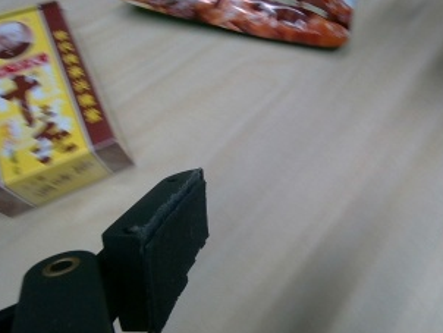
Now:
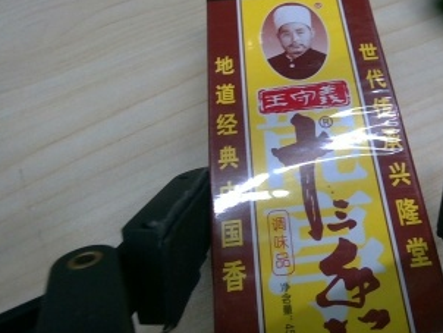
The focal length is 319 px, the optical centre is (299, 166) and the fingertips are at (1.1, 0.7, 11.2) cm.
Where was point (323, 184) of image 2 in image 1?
[33, 101]
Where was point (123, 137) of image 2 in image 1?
out of view
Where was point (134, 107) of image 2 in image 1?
out of view
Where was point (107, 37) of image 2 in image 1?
out of view
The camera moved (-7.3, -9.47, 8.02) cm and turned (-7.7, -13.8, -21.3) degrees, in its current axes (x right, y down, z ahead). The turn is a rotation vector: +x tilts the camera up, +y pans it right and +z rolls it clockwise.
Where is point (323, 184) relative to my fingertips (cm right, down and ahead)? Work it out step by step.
In image 1: (33, 101)
Lens distortion: small
Corrected for the turn = (33, 101) rotated by (7.7, 13.8, 21.3) degrees = (175, -4)
Disparity in y = -4 - 184 = -188 px
Pixels from centre = -4 - 166 = -170 px
Depth = (focal length * move down - pixels from centre * move ahead) / disparity = (319 * (-9.47) - (-170) * 8.02) / (-188) = (-3020.93 - (-1363.4)) / (-188) = -1657.53 / (-188) = 8.8 cm
Right of the camera = (x - centre x) * depth / focal length = (323 - 299) * 8.8 / 319 = 0.7 cm
Down from the camera = (y - centre y) * depth / focal length = (184 - 166) * 8.8 / 319 = 0.5 cm
From the fingertips = (right, down, depth) - fingertips = (0.7, 0.5, 8.8) - (1.1, 0.7, 11.2) = (-0.4, -0.2, -2.4) cm
Would the fingertips close on that exact spot? yes
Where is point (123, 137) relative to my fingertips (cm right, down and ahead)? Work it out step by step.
In image 1: out of view, so can't triangulate
Estimated depth ≈ 12.1 cm
Right of the camera = (x - centre x) * depth / focal length = (123 - 299) * 12.1 / 319 = -6.7 cm
Down from the camera = (y - centre y) * depth / focal length = (137 - 166) * 12.1 / 319 = -1.1 cm
From the fingertips = (right, down, depth) - fingertips = (-6.7, -1.1, 12.1) - (1.1, 0.7, 11.2) = (-7.8, -1.8, 0.9) cm
Would the fingertips close on that exact spot? no
